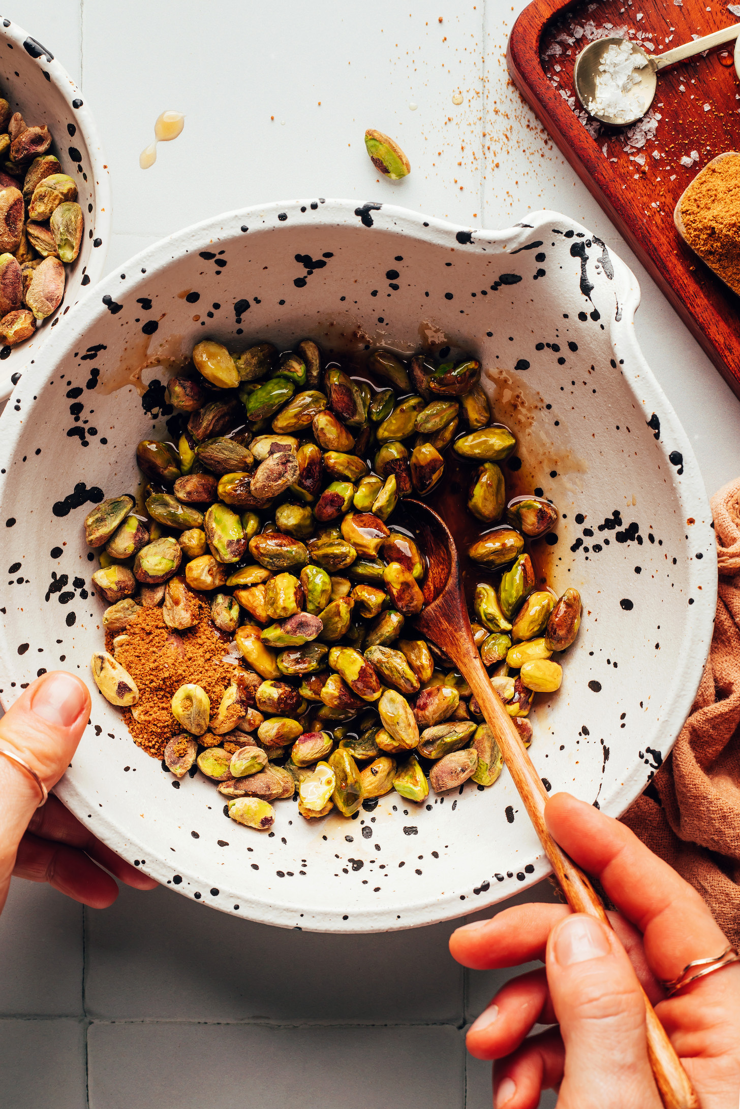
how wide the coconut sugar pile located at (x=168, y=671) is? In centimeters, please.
4.1
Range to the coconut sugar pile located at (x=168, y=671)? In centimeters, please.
27.9
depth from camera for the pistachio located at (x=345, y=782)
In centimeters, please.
28.0
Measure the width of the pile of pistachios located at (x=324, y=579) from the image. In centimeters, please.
16.4
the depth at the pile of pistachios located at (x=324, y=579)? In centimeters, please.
29.0
